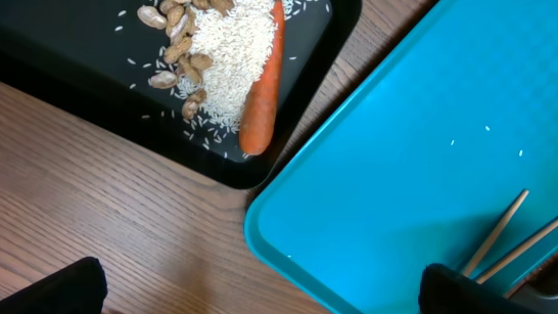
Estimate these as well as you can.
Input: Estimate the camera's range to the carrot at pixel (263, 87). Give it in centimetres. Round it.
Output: Roughly 27 cm from the viewpoint.
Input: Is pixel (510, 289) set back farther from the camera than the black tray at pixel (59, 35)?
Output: yes
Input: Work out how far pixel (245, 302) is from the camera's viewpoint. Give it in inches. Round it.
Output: About 14 in from the camera.
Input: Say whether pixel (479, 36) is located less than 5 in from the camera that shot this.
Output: no
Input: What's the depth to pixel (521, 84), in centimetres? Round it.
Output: 33 cm.
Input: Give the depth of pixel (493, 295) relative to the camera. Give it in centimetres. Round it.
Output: That's 7 cm.
